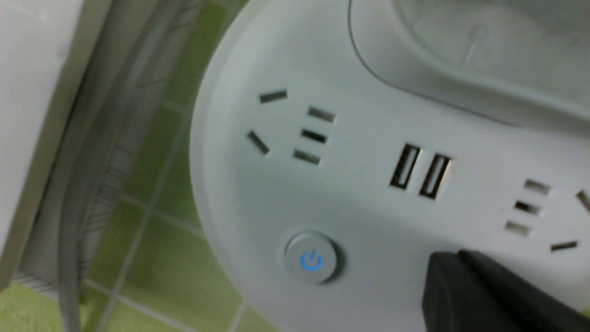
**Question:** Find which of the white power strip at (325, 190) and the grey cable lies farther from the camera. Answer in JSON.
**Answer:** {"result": "grey cable"}

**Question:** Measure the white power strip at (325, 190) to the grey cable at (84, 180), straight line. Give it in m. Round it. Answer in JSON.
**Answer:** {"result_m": 0.09}

